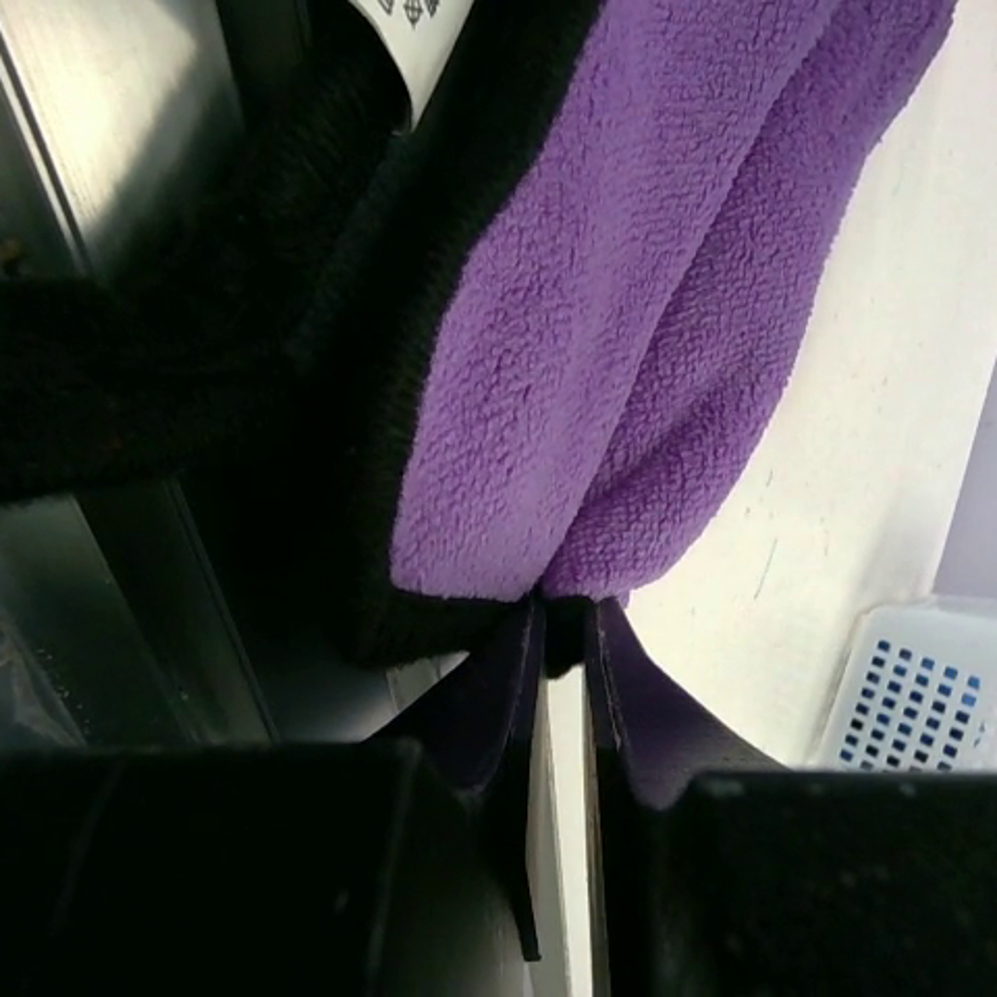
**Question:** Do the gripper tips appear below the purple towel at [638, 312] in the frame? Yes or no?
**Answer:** Yes.

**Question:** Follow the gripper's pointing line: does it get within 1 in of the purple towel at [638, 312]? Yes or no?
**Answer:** No

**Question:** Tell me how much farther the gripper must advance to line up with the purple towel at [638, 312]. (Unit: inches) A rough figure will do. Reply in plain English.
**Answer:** The axial distance from the jaws to the purple towel at [638, 312] is 1 in.

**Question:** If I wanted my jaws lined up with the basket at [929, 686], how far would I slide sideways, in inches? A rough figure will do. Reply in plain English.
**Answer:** Relative to the jaws, the side-to-side position of the basket at [929, 686] is 8 in to the right.

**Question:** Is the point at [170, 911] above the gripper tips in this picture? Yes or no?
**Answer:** No.

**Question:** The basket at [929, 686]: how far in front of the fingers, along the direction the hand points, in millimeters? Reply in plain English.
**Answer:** To be level with the basket at [929, 686], the gripper must still advance 144 mm.

